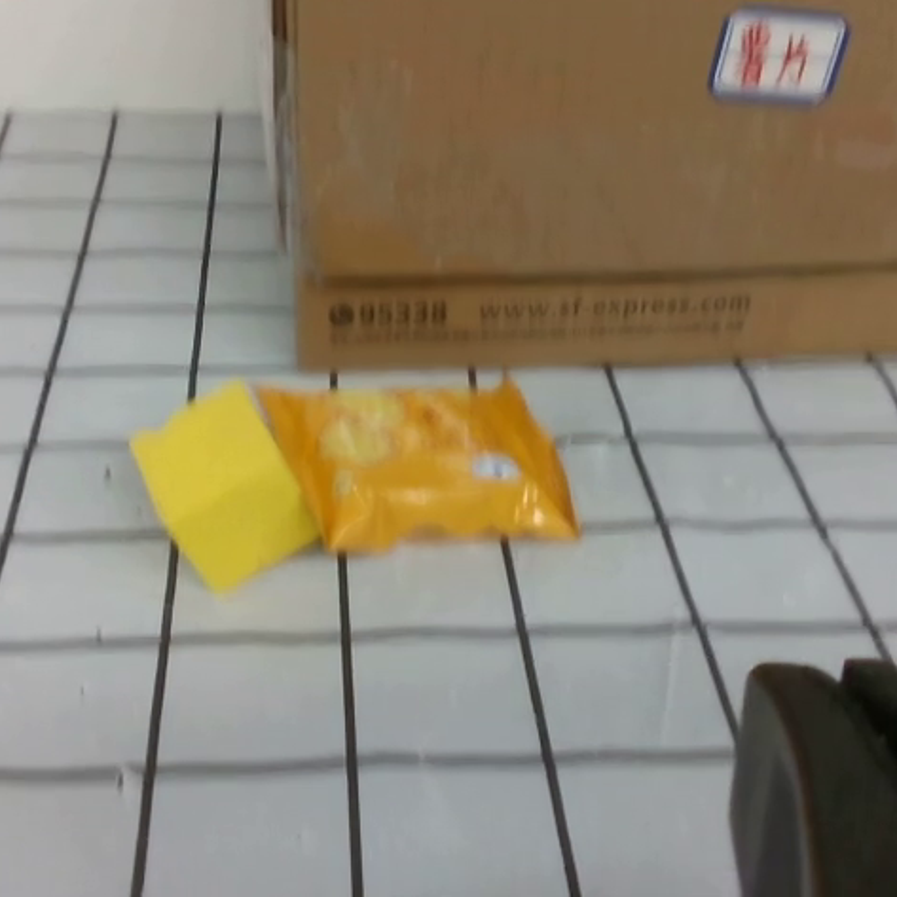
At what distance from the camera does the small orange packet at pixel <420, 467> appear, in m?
0.33m
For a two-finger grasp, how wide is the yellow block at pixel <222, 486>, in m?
0.04m
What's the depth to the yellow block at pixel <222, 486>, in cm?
31cm
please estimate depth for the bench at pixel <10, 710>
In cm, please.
29cm
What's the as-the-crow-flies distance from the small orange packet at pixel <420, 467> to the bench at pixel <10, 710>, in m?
0.13m
